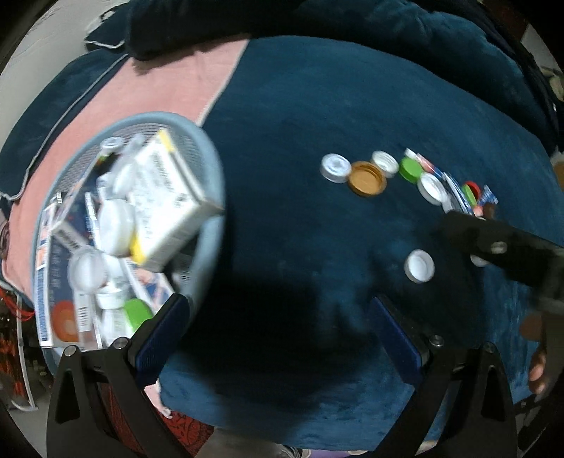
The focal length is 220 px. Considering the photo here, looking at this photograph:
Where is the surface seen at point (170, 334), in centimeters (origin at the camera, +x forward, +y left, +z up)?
(8.1, 5.0, -4.5)

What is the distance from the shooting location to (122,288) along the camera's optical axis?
0.396 feet

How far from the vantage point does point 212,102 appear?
0.28 meters

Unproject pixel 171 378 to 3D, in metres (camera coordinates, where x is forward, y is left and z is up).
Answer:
(0.158, 0.107, -0.142)

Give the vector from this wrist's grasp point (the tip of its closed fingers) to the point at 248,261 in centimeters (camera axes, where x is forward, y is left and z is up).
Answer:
(6.2, 2.9, 1.1)

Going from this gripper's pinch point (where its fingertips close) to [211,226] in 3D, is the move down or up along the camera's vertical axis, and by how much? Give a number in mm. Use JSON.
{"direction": "up", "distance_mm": 40}

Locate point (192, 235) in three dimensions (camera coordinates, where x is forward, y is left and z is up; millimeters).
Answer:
(128, 56, -1)

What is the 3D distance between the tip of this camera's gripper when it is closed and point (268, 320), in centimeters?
5.9

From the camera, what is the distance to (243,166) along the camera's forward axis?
0.23 m

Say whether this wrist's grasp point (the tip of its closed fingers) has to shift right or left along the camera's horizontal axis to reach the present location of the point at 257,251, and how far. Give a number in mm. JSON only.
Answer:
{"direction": "left", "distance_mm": 22}

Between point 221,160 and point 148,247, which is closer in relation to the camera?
point 148,247

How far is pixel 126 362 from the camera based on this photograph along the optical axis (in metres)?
0.05

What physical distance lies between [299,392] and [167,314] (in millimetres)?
138

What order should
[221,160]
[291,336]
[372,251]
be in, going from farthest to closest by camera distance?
[221,160] → [372,251] → [291,336]

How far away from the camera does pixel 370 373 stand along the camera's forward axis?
0.495ft

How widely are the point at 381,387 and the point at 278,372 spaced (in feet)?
0.32

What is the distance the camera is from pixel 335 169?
21.1cm

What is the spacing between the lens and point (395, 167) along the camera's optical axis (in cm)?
21.0

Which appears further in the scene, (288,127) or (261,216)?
(288,127)

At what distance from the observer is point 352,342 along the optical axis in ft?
0.54

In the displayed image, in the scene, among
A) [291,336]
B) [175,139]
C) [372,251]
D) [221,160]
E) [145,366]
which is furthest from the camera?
[221,160]

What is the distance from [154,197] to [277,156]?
15.0cm

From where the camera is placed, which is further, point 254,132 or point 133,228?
point 254,132

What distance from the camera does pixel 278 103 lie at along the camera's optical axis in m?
0.27

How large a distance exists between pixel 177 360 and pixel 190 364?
0.01 m

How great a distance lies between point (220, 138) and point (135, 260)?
193mm

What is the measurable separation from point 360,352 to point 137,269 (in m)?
0.19
